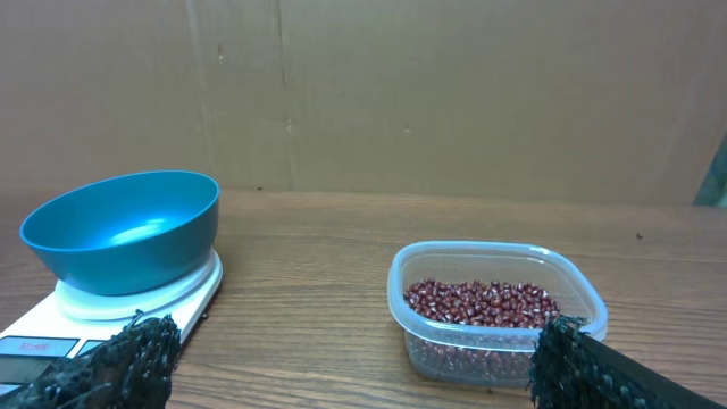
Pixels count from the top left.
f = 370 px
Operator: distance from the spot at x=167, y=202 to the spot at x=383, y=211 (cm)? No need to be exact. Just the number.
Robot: 30
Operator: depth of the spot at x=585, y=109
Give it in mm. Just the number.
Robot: 540
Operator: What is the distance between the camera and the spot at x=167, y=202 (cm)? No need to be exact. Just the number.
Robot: 43
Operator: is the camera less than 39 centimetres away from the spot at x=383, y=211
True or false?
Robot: False.
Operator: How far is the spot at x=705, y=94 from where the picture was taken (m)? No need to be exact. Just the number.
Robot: 0.51
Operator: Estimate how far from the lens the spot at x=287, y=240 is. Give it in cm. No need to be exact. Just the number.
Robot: 49
